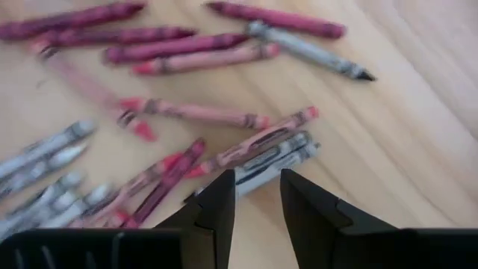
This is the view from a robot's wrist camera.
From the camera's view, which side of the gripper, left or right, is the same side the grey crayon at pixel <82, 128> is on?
left

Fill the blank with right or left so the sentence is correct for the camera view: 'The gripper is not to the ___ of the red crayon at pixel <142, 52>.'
left

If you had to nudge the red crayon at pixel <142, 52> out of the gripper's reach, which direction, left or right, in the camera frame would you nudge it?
left

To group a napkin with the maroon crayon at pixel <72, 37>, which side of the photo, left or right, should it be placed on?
left

